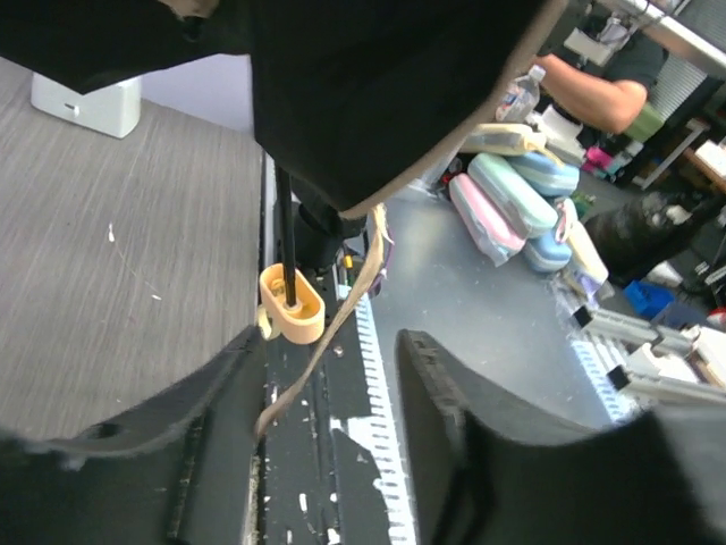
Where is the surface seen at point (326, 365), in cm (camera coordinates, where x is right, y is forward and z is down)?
(-3.7, 48.1, 9.1)

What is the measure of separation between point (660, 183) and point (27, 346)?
16.617 feet

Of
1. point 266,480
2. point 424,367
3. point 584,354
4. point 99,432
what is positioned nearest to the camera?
point 99,432

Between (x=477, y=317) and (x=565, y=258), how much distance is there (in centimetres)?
25.3

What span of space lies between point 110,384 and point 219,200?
10.97 inches

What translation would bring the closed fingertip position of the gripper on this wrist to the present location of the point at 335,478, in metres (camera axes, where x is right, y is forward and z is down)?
(-0.015, 0.254, 0.152)

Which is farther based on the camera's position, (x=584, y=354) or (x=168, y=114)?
(x=584, y=354)

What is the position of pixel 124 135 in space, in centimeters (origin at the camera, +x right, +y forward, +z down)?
(-29.4, 59.0, -16.8)

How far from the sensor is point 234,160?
2.176 ft

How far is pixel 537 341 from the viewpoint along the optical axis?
0.689m

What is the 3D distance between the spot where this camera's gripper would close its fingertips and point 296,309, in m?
0.153

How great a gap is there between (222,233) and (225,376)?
1.561ft

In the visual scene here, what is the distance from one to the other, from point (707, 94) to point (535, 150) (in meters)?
4.345

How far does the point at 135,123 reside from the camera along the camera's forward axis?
61.1 cm

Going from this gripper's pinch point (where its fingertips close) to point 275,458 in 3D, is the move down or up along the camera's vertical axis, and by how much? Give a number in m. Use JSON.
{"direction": "down", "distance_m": 0.131}

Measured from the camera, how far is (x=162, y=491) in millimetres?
60

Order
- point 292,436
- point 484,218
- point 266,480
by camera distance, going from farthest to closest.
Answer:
point 484,218 → point 292,436 → point 266,480

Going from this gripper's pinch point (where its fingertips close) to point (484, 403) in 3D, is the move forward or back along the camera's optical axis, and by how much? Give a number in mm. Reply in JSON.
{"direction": "back", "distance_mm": 64}

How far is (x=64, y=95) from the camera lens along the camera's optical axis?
543mm

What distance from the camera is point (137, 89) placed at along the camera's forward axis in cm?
59.3

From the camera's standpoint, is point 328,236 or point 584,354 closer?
point 328,236

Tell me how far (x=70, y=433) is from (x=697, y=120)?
16.941 ft

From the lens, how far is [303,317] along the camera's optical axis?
0.301 meters

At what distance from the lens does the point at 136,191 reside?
533 mm

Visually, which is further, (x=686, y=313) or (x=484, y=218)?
(x=686, y=313)

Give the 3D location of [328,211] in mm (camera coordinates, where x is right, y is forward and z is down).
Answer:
(-35, 485, -60)

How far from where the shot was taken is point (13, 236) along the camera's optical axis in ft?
1.383
